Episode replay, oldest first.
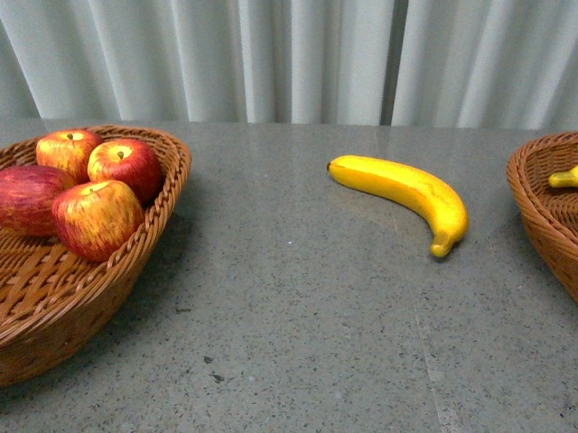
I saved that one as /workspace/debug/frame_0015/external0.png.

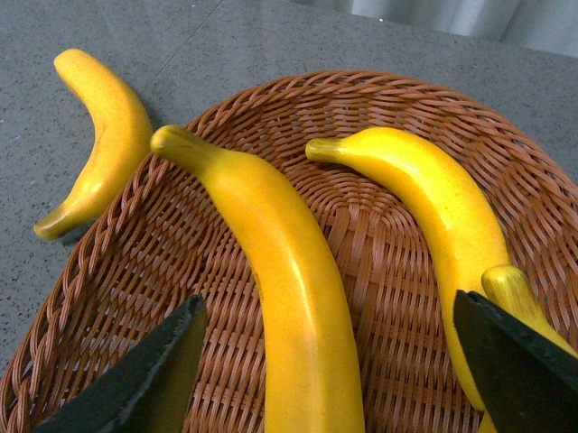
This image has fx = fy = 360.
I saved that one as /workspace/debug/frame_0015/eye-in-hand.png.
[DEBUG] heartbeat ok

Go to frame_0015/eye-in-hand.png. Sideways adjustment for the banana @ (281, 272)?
left by 0.5 in
